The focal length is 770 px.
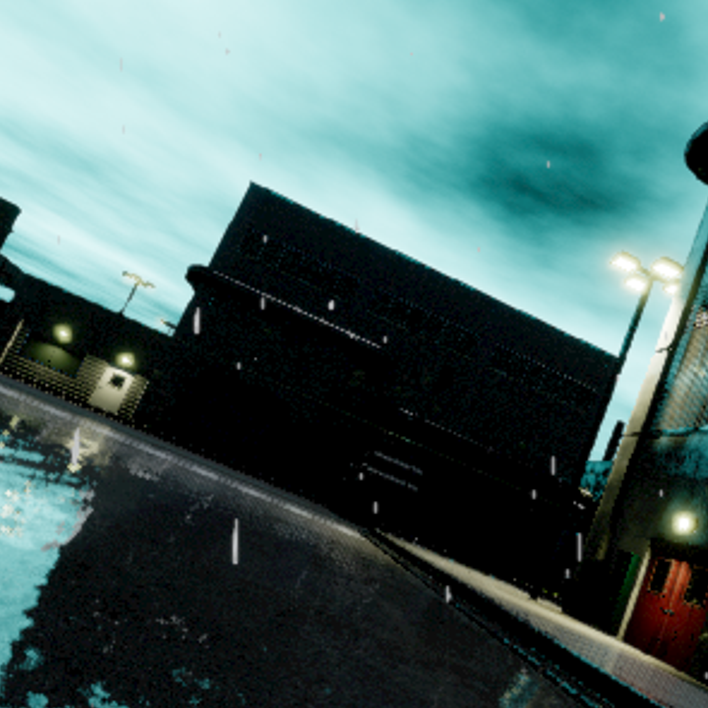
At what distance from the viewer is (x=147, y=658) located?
313 cm

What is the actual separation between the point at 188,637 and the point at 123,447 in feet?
48.8

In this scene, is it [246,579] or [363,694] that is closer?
[363,694]

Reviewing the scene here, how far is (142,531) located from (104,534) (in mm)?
841

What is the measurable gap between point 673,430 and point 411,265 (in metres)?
30.1

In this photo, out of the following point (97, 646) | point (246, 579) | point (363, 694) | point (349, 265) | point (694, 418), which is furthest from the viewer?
point (349, 265)

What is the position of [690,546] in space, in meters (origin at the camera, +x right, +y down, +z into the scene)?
(7.04, 4.03, 15.05)

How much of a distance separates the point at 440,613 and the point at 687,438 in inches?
395

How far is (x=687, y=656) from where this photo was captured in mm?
13576

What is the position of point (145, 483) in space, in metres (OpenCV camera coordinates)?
(-2.72, 1.79, 10.97)

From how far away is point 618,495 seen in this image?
18.7 meters

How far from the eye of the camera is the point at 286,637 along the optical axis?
4.52m

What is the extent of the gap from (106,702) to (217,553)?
4.43m

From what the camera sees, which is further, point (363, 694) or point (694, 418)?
point (694, 418)

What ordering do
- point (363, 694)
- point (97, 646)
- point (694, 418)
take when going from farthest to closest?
point (694, 418) → point (363, 694) → point (97, 646)

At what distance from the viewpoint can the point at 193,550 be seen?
6.48 meters

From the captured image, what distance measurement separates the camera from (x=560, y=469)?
148 ft

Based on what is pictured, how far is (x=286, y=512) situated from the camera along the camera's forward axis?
18804mm

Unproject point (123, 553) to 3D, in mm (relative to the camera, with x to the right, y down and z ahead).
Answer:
(-1415, 1284, 5175)

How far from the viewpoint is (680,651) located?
1386cm

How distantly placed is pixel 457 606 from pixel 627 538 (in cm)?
834

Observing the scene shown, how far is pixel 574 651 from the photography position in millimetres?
7874
